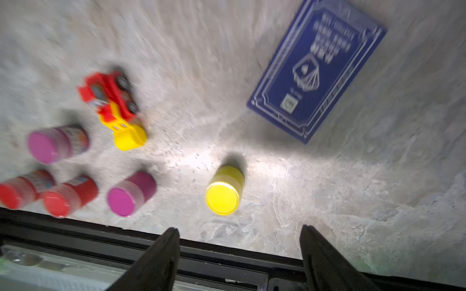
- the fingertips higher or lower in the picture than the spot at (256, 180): Lower
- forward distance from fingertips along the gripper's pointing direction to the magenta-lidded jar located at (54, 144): 7.5 cm
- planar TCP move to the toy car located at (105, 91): Left 11.7 cm and up 6.2 cm
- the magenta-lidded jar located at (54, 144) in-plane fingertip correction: Left 17.5 cm and up 1.7 cm
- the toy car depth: 14.5 cm
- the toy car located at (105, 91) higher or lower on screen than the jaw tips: Higher
